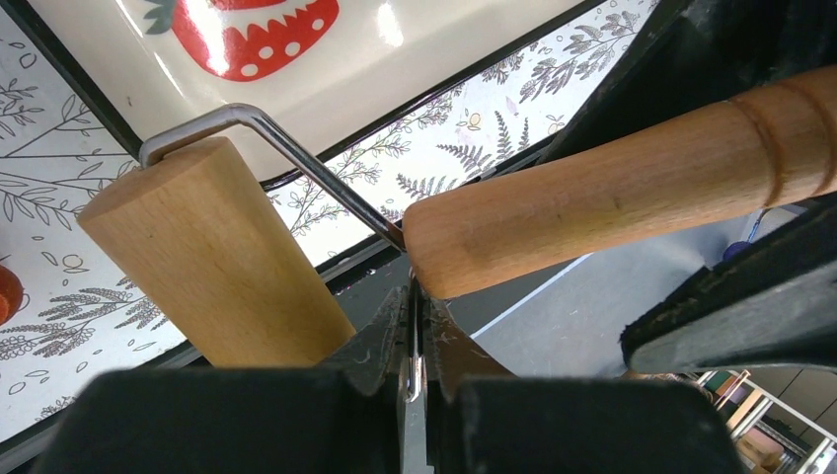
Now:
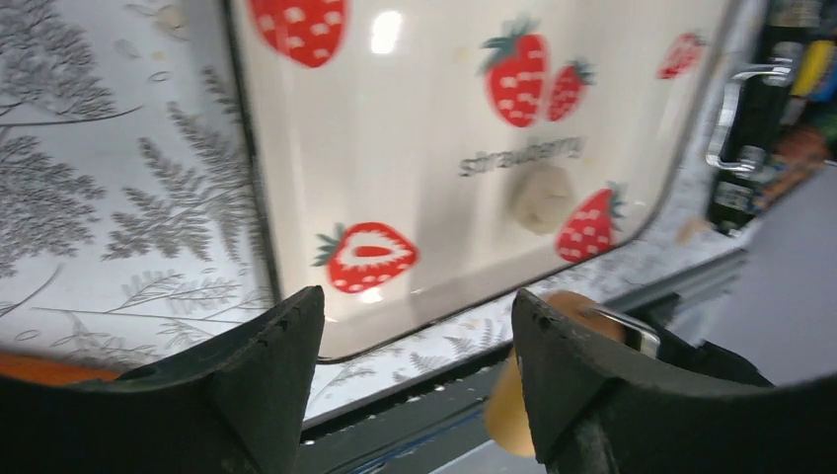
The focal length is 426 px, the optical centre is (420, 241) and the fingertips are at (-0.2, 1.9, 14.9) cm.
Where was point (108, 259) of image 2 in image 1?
out of view
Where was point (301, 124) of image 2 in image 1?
out of view
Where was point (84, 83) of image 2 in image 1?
out of view
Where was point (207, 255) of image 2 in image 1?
out of view
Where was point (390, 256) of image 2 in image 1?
[286, 6]
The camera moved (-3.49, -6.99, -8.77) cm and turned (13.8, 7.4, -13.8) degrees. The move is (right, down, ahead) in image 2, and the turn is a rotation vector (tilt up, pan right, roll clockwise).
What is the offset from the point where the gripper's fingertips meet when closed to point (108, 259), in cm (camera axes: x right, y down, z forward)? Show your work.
In image 1: out of view, so can't triangulate
Depth ≈ 17.5 cm
Right of the camera ≈ -13.0 cm
Down from the camera ≈ 0.7 cm
From the fingertips = (right, down, depth) - fingertips = (-13.0, 0.7, 17.5) - (-0.2, 1.9, 14.9) = (-12.8, -1.2, 2.6) cm
Between the fingers? no
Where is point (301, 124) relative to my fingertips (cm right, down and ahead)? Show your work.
In image 1: out of view, so can't triangulate
Depth ≈ 19.2 cm
Right of the camera = (x - centre x) * depth / focal length = (301 - 420) * 19.2 / 426 = -5.4 cm
Down from the camera = (y - centre y) * depth / focal length = (124 - 241) * 19.2 / 426 = -5.3 cm
From the fingertips = (right, down, depth) - fingertips = (-5.4, -5.3, 19.2) - (-0.2, 1.9, 14.9) = (-5.2, -7.2, 4.3) cm
Between the fingers? no
